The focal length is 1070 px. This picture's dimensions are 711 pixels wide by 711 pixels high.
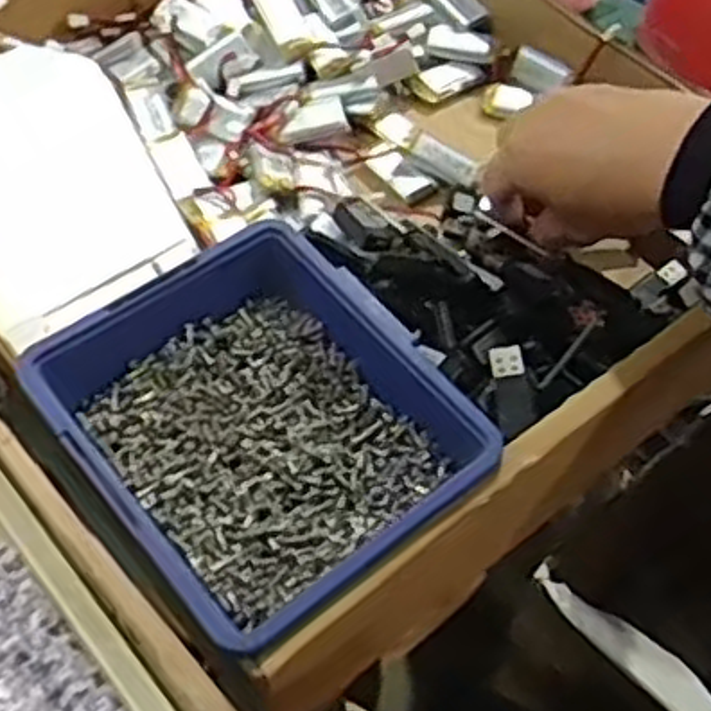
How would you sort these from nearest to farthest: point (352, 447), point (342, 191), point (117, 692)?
point (117, 692) < point (352, 447) < point (342, 191)

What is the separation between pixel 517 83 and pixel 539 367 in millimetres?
198

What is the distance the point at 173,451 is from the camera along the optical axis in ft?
1.329

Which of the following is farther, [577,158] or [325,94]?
[325,94]

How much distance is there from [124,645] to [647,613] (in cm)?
80.6

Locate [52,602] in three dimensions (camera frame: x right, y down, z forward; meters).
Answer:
(-0.106, 0.086, 0.384)

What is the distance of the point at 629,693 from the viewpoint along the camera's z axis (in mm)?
782

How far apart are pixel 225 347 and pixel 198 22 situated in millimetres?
227

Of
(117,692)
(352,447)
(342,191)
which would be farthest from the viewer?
(342,191)

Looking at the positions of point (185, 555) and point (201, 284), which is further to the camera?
point (201, 284)

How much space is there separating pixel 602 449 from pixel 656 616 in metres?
0.639

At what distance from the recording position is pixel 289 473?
1.337 feet

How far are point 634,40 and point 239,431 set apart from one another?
362 millimetres

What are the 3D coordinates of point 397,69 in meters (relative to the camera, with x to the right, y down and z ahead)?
(0.023, -0.156, 0.572)

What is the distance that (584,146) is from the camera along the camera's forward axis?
16.52 inches

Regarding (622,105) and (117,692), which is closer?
(117,692)

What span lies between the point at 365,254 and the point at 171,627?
0.612 feet

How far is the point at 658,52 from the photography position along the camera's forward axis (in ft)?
1.959

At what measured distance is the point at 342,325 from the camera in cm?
42.4

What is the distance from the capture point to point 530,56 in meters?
0.587

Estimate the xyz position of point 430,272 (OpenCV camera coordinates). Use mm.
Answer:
(32, -36, 451)

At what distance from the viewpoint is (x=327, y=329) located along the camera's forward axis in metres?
0.430

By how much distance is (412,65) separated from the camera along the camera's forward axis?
1.863ft
